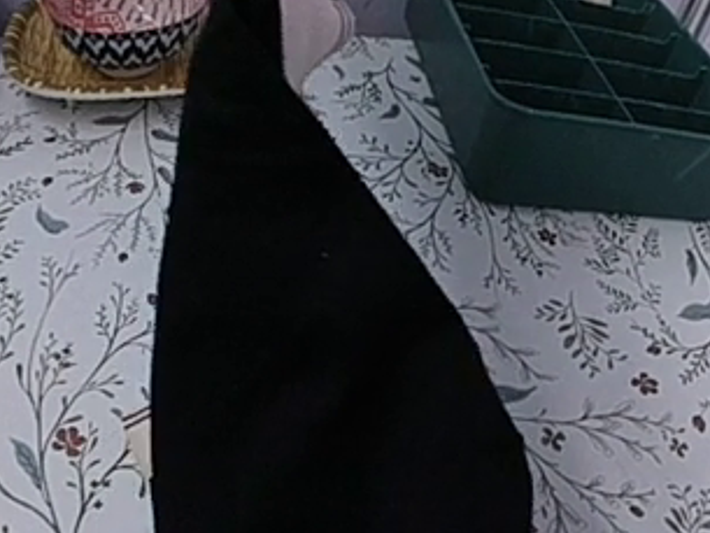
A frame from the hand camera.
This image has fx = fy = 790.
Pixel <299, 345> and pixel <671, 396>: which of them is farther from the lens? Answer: Pixel <671, 396>
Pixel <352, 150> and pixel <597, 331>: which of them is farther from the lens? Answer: Pixel <352, 150>
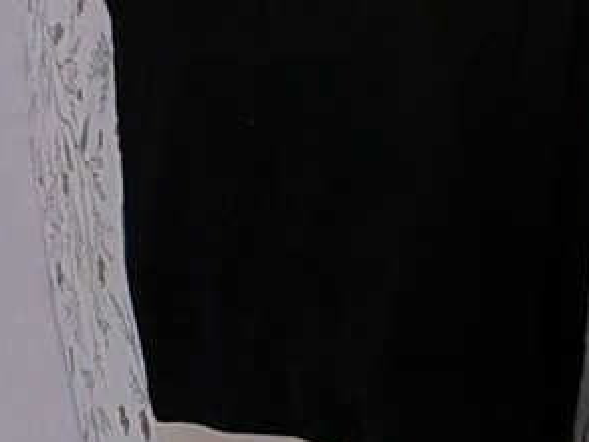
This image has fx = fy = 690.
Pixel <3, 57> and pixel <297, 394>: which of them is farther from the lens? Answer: Pixel <3, 57>
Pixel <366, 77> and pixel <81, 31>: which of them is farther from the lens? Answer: Pixel <81, 31>
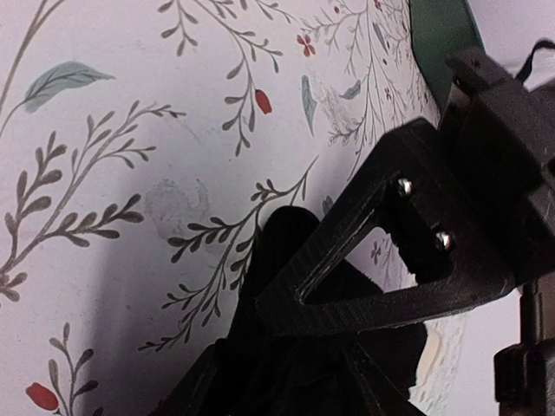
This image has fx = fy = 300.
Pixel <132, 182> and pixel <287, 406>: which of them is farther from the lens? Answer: Pixel <287, 406>
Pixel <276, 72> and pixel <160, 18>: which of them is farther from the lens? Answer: Pixel <276, 72>
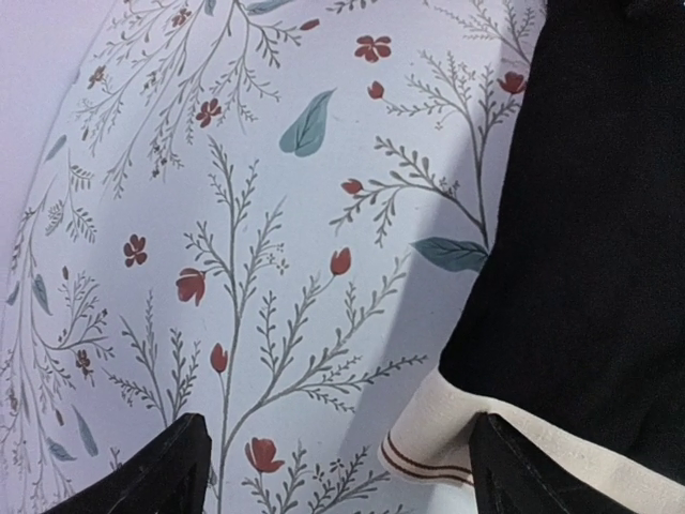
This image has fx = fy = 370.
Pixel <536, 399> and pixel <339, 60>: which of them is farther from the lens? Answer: Pixel <339, 60>
